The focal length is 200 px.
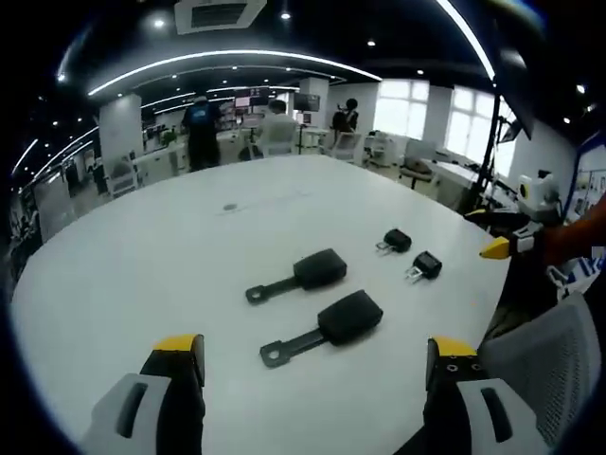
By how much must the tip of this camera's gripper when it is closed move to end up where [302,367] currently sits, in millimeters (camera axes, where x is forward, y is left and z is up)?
(76, 14, -75)

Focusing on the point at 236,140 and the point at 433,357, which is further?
the point at 236,140

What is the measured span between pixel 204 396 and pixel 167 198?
0.630m

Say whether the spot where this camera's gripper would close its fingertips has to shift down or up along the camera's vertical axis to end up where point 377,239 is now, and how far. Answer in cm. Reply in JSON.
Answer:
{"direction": "up", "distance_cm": 7.1}

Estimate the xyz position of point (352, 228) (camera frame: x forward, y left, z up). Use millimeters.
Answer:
(434, -89, 36)

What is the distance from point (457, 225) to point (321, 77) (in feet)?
19.749

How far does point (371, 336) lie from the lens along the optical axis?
0.742ft

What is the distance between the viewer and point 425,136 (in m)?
3.822

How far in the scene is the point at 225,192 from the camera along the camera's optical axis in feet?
1.861

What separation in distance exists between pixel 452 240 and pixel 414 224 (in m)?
0.115

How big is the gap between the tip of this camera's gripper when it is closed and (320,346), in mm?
116

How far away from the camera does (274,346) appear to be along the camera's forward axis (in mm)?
204

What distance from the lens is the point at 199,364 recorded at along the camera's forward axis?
0.252 feet

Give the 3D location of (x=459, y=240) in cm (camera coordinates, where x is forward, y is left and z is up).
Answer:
(43.8, -39.9, 1.4)

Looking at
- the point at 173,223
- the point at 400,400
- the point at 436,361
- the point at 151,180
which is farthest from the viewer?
the point at 151,180

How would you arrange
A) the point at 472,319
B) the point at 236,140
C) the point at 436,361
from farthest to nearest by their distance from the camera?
the point at 236,140, the point at 472,319, the point at 436,361

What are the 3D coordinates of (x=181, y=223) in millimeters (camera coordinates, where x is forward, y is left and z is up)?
(412, 318, 54)

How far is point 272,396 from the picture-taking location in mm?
160

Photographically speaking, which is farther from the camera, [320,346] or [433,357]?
[320,346]

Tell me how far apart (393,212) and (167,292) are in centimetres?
55.5

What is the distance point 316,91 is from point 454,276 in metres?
5.999

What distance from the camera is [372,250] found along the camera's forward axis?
37.3 cm

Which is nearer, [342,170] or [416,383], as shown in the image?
[416,383]

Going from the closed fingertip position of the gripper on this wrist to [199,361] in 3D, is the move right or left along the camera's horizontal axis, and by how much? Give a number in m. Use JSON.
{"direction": "left", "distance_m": 0.061}

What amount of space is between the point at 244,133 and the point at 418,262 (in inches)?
125.30

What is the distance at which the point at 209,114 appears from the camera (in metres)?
2.032

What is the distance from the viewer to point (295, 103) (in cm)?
343.9
